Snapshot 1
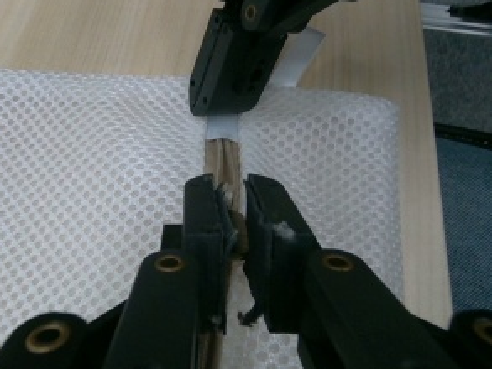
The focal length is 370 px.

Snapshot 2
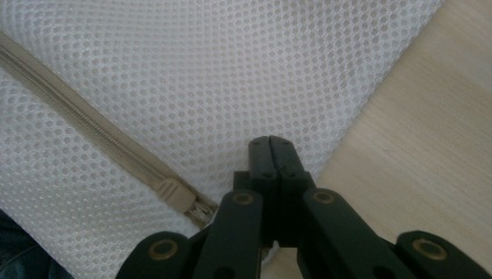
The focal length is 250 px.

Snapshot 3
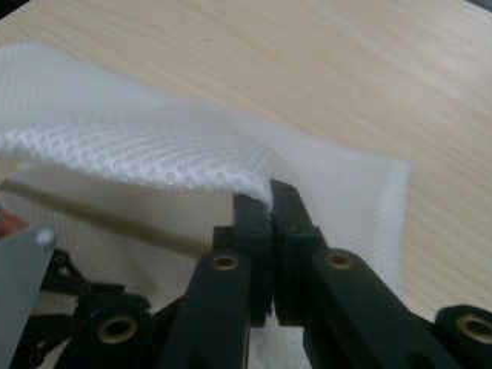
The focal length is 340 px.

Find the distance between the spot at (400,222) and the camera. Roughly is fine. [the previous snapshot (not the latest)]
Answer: 5 inches
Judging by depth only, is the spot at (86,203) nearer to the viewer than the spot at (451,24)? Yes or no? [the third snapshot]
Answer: yes
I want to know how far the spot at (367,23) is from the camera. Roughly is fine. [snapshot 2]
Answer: 4 inches
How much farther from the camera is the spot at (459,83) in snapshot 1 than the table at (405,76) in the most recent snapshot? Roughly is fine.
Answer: 27 inches
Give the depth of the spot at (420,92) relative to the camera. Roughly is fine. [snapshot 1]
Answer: 7 inches
